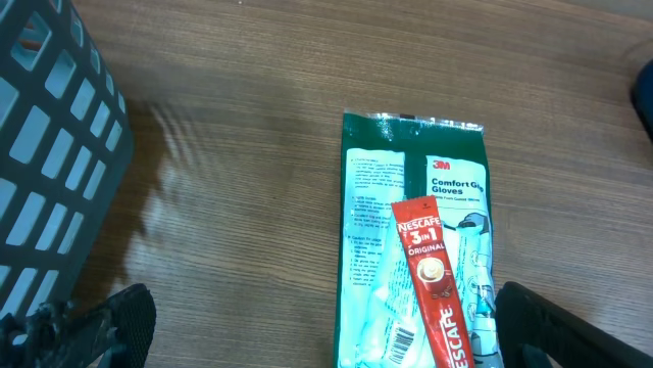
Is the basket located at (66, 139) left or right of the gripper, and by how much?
left: 14.3 cm
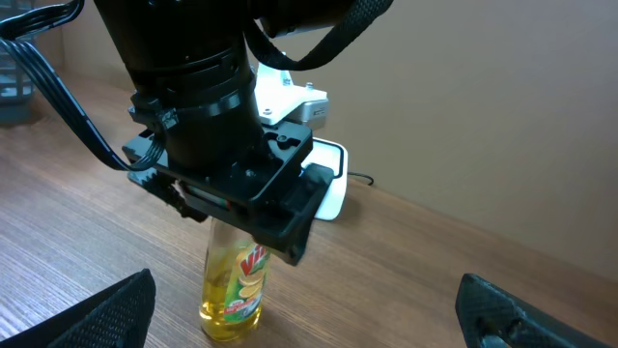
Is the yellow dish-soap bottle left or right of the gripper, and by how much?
left: 5.2 cm
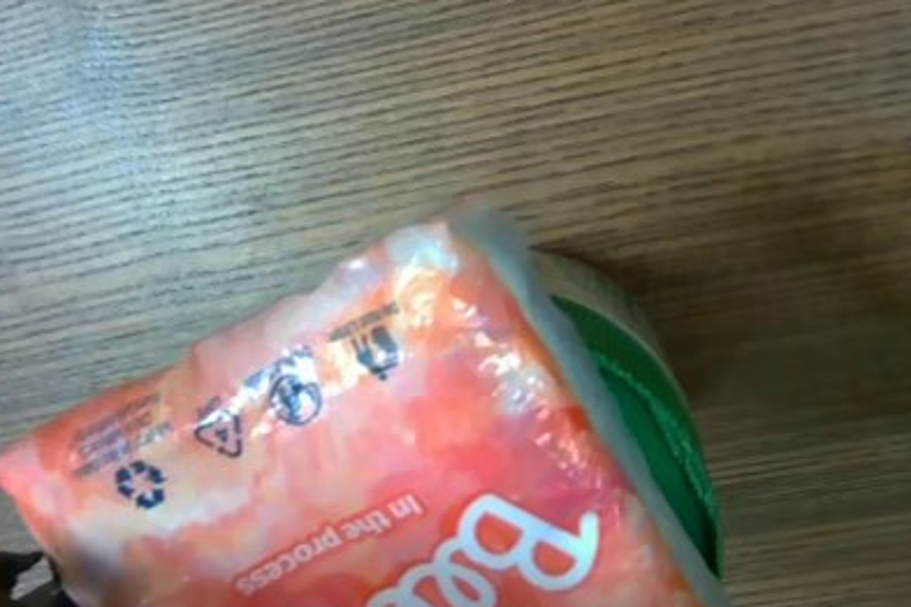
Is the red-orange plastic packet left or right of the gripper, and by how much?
left: 1.9 cm
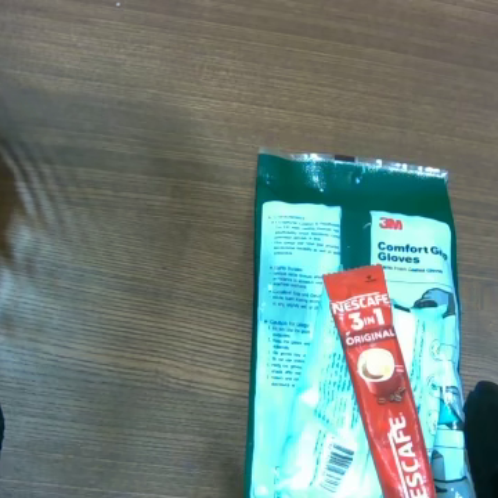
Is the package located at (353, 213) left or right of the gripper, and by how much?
right: 7.6 cm
